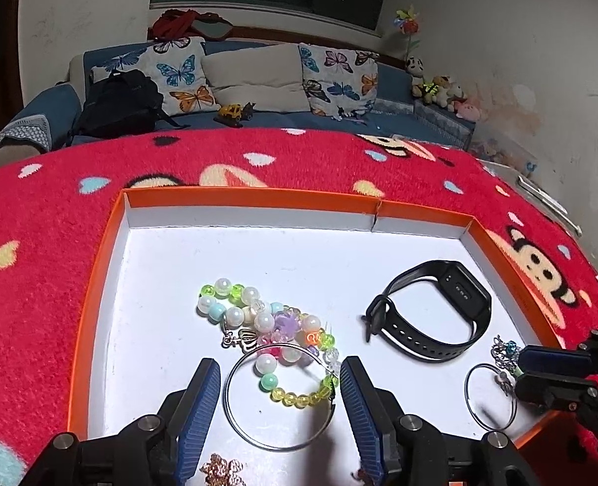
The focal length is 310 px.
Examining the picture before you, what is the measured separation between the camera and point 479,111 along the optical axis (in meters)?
1.773

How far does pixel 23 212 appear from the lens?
0.183m

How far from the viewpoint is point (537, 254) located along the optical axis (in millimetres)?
309

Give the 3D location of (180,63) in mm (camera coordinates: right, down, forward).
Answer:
(-569, -932, 1264)

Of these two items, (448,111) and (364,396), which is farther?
(448,111)

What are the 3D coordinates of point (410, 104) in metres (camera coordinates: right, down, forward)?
(0.872, -1.110, 2.107)

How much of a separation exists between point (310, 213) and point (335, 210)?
0.065 ft

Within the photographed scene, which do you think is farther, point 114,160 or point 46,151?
point 46,151

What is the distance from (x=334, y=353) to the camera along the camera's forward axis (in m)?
0.146

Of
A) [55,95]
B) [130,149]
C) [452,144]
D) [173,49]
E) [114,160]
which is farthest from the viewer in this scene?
[452,144]

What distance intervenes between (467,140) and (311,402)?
6.912 ft

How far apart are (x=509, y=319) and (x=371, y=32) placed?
3.040 metres

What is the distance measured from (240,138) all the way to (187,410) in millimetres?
313

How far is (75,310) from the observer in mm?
134

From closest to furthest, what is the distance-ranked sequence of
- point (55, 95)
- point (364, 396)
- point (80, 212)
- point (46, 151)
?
point (364, 396) < point (80, 212) < point (46, 151) < point (55, 95)

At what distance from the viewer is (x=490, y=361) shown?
0.169 m

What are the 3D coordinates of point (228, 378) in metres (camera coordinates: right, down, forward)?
(-0.032, 0.061, 0.125)

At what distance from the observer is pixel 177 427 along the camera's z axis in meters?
0.068

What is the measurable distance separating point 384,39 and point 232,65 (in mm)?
1859

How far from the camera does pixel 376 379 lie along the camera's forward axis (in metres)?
0.142

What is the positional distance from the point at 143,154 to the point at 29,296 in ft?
0.622

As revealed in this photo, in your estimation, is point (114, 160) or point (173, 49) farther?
point (173, 49)

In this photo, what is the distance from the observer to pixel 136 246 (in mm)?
171
